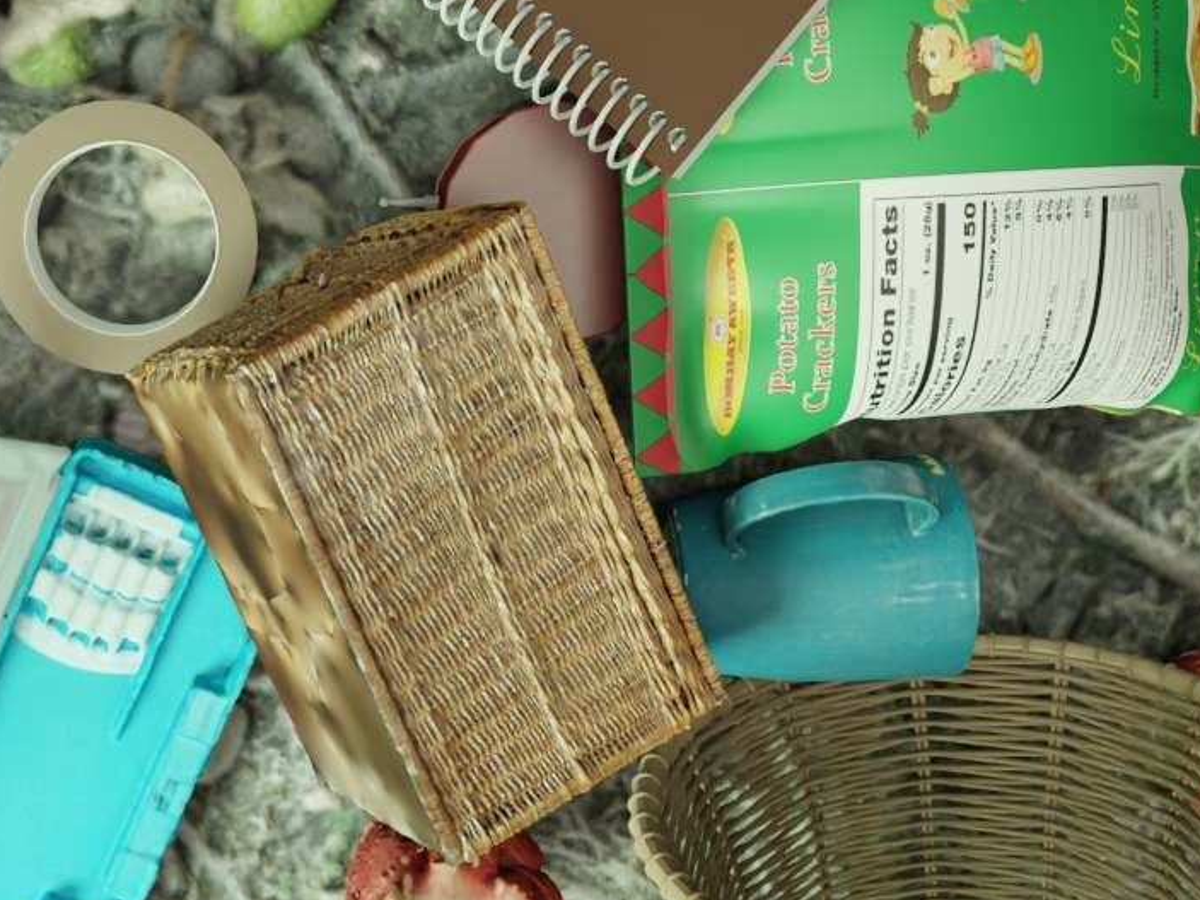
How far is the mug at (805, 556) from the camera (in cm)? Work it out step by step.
Edge pixels: (679, 568), (979, 568)
Real size ~ 11.0 cm
Size in the image = 979 - 679 = 300 px
Focal length ~ 1570 px
Distance from the camera = focal length * real size / size in the image = 1570 * 11.0 / 300 = 57.6 cm
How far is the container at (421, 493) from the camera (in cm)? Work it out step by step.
Edge pixels: (316, 249), (573, 799)
Real size ~ 20.5 cm
Size in the image = sqrt((573 - 316)**2 + (799 - 249)**2) = 607 px
Distance from the camera = focal length * real size / size in the image = 1570 * 20.5 / 607 = 53.0 cm
